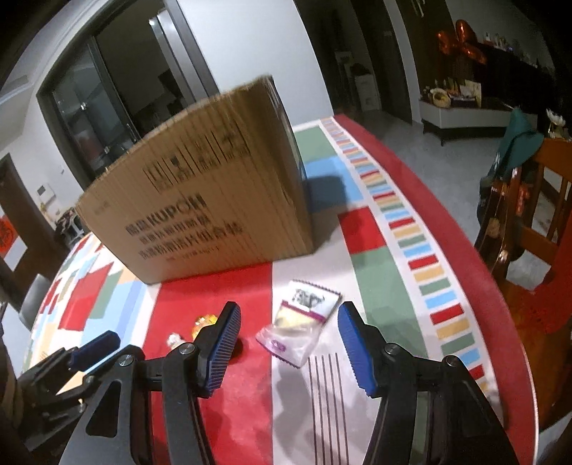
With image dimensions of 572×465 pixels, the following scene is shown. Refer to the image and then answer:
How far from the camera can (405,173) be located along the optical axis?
23.6 centimetres

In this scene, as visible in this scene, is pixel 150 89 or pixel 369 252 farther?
pixel 150 89

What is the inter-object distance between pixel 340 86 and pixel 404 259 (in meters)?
3.561

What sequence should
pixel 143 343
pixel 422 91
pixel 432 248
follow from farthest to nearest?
pixel 422 91 → pixel 143 343 → pixel 432 248

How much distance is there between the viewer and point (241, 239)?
0.186 meters

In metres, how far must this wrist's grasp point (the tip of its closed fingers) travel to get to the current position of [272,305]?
0.053

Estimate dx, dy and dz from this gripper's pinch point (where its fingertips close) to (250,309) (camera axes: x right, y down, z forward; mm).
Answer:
(-35, 18, 53)

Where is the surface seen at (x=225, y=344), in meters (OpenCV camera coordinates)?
(-0.029, 0.045, 0.091)

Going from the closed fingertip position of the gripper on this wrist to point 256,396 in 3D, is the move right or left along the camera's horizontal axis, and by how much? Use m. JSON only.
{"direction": "left", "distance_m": 0.024}

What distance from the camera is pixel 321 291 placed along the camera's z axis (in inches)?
6.49

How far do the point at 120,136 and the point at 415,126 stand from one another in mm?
2941

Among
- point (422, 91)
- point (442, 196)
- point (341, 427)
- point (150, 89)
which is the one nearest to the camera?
point (341, 427)

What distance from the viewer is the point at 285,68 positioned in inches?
37.22

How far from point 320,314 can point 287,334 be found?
0.091 feet

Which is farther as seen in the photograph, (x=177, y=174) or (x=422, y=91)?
(x=422, y=91)

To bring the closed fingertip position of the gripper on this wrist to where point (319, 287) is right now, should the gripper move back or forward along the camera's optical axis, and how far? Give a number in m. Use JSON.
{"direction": "forward", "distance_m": 0.039}

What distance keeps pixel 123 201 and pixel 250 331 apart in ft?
0.517

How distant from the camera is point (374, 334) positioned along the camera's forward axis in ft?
0.283

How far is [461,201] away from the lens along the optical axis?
107.3cm

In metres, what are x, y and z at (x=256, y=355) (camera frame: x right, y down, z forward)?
(-0.024, 0.082, 0.150)

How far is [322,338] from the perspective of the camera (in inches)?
5.69

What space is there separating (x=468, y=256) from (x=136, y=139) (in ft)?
6.156

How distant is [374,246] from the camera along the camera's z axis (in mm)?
185

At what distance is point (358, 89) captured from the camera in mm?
2527

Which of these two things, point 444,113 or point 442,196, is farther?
point 444,113

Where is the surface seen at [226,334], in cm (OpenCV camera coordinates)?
(-2.9, 4.1, 9.4)

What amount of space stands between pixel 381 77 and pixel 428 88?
112.7 cm
